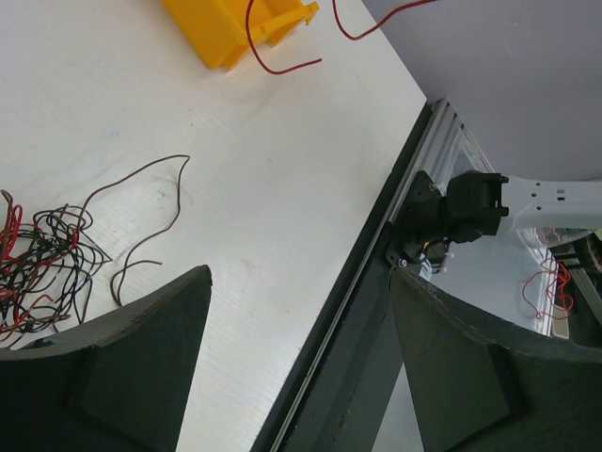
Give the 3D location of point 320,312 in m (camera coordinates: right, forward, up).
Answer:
(0.021, 0.466, -0.101)

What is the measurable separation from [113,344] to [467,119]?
82.3cm

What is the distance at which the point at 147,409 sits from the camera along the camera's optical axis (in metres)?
0.090

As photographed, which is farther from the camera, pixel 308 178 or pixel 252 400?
pixel 308 178

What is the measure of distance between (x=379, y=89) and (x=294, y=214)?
29.7cm

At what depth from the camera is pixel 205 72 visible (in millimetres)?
413

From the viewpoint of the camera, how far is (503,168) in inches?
31.82

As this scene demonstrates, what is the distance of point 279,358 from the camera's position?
0.416m

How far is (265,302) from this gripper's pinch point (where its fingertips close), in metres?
0.276

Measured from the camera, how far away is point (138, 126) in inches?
14.07

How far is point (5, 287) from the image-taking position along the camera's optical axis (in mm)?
272

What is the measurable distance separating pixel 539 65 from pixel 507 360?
74.3 cm

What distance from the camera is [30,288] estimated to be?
0.284m

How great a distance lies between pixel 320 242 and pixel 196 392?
22.7 cm

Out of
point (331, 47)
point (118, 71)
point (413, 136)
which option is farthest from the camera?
point (413, 136)

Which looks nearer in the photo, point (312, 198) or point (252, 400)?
point (252, 400)

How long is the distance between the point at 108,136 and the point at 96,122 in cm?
1.5

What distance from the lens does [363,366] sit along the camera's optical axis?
0.489m

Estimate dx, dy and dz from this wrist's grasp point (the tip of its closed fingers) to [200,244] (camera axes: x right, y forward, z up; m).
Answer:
(-0.104, 0.229, 0.004)

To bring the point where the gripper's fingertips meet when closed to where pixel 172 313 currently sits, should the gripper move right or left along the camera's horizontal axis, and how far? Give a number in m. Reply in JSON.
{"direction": "left", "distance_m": 0.036}

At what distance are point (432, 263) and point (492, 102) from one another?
0.350m

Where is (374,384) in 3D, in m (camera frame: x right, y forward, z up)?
(0.096, 0.495, -0.205)

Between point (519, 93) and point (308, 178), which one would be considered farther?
point (519, 93)

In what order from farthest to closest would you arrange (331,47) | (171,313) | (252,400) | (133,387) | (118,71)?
1. (331,47)
2. (252,400)
3. (118,71)
4. (171,313)
5. (133,387)

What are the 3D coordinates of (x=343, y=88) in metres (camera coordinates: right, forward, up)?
(0.061, 0.557, 0.218)

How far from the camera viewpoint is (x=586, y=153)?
0.705 meters

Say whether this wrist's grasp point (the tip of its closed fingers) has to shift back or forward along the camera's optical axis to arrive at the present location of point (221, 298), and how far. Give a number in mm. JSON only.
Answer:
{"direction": "forward", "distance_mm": 234}
